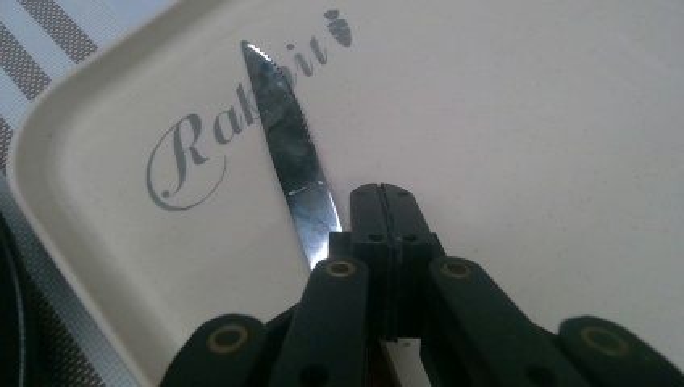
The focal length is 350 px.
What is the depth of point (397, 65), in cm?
13.5
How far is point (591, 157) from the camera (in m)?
0.121
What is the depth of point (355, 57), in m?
0.137
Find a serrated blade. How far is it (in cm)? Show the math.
Location: (287, 136)
Edges: (272, 156), (311, 142)
Size in pixels = √((311 − 272)² + (156 − 142)²) = 41 px
Physical size ≈ 1.5 cm
Depth = focal length × physical size ÷ size in pixels = 350 × 1.5 ÷ 41 = 12.8 cm
